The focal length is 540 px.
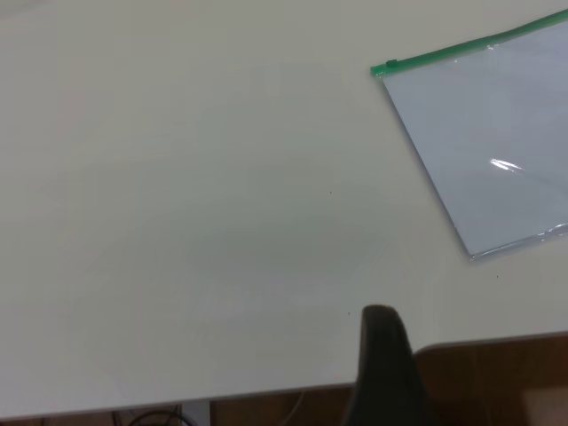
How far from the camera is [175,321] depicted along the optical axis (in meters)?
0.482

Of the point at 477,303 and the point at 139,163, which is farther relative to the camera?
the point at 139,163

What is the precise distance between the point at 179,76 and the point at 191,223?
179 mm

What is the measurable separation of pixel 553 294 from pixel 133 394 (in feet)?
1.218

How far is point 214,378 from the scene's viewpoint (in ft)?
1.510

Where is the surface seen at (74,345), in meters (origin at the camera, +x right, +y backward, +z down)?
(-0.187, -0.475, 0.110)

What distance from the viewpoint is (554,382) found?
1.200 m

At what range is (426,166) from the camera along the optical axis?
0.538m

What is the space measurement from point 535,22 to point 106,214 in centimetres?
50.5

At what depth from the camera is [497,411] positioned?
1180 millimetres

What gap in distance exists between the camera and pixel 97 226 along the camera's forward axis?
523mm

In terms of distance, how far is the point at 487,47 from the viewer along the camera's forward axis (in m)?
0.598

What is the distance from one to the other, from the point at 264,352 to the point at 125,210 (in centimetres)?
19.5

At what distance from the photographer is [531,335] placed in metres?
0.469

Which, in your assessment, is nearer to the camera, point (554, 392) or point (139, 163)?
point (139, 163)

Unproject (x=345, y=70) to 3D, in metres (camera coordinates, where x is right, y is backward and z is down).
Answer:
(0.061, -0.595, -0.163)

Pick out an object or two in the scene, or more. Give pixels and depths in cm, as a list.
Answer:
- bag (497, 151): 54.3 cm

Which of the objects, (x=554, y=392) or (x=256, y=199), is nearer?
(x=256, y=199)
